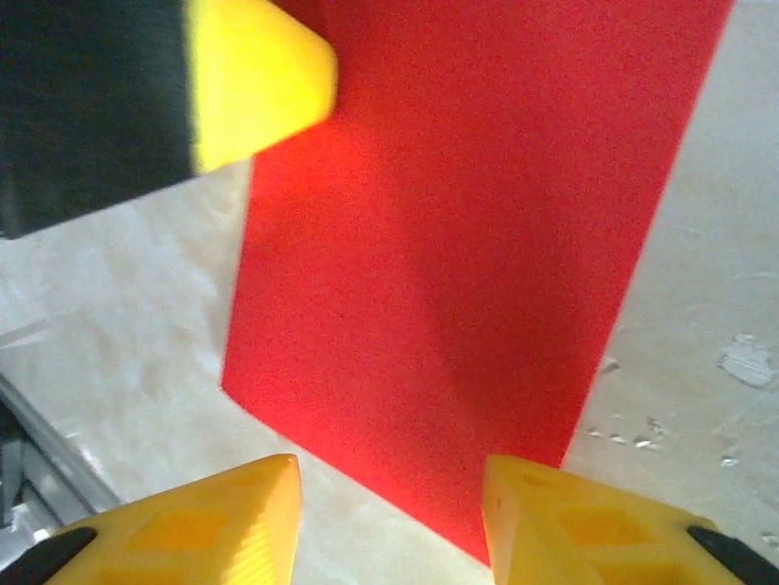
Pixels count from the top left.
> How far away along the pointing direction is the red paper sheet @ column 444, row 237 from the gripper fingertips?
approx. 2.7 cm
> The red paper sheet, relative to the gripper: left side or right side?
right
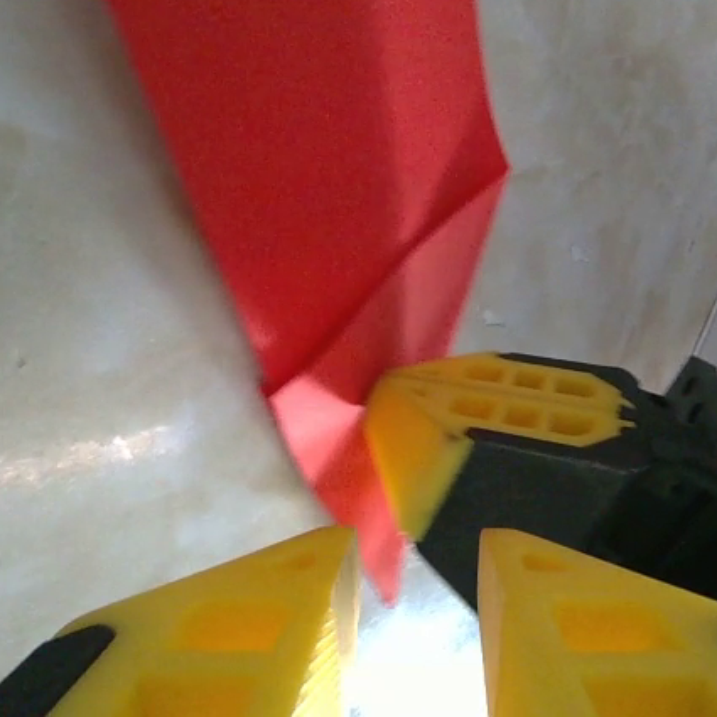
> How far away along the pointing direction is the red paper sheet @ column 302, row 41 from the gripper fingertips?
approx. 7.9 cm
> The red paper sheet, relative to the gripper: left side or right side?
left
